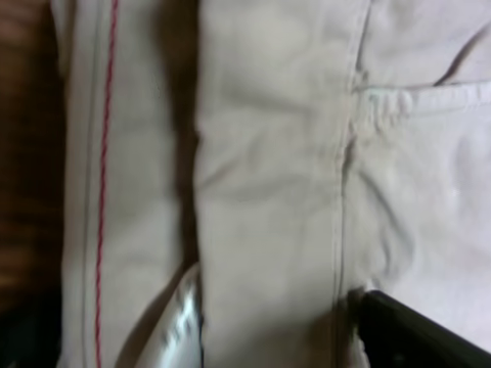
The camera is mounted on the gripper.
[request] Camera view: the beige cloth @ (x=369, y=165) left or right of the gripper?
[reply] right
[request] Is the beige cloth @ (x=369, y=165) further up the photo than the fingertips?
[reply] yes
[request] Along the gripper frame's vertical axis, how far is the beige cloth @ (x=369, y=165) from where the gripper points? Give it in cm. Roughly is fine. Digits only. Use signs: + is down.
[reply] -3
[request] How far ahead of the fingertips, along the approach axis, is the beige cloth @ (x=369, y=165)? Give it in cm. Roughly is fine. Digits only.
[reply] 3
